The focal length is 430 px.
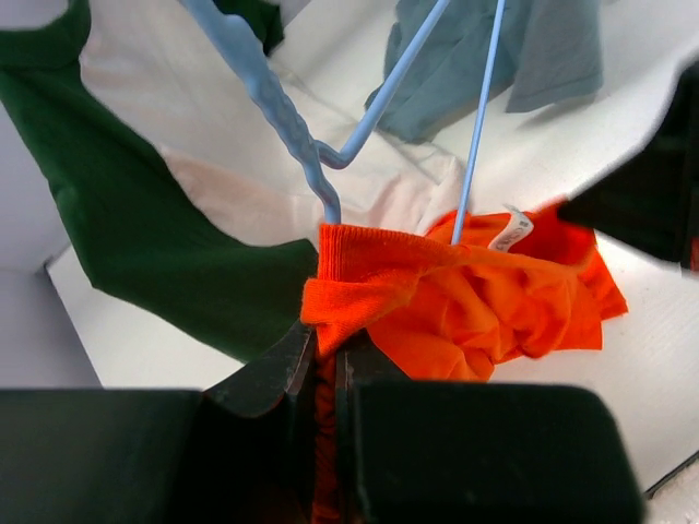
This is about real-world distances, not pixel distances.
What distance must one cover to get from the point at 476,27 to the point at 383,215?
239 mm

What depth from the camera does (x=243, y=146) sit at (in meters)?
0.502

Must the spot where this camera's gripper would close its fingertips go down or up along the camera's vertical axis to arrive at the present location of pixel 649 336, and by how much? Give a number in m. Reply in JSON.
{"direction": "down", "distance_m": 0.047}

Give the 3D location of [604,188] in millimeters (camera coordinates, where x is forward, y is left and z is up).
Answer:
(237, -146, 45)

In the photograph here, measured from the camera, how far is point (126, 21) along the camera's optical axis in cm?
40.6

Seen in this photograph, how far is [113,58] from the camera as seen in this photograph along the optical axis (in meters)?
0.363

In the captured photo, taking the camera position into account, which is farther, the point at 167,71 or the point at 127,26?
the point at 167,71

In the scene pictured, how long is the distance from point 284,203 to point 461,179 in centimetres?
20.0

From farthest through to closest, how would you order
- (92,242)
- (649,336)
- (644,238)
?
(649,336), (92,242), (644,238)

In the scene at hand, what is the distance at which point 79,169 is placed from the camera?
27.0 centimetres

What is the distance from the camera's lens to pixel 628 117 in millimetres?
441

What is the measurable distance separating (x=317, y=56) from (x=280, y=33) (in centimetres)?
7.5

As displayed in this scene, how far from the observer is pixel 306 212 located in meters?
0.497

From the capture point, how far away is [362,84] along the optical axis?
1.830 feet

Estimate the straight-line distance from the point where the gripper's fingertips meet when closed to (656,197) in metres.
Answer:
0.185

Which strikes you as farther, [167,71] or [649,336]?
[167,71]

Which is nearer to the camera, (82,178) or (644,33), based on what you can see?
(82,178)

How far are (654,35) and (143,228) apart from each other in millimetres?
542

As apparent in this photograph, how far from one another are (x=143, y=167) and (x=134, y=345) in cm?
36.0

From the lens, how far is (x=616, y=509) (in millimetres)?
29

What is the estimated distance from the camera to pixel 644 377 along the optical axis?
15.28 inches

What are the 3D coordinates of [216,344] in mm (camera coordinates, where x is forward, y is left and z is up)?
(361, 109, -64)

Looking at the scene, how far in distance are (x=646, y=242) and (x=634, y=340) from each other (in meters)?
0.211

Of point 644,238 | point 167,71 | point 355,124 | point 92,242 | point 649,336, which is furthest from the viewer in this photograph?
point 355,124

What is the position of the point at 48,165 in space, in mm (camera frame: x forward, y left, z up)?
(256, 180, 63)

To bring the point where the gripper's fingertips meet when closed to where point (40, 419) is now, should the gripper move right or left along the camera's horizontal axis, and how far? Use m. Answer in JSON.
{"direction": "left", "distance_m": 0.018}

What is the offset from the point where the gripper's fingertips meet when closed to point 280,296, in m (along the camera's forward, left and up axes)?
(0.240, 0.054, -0.008)
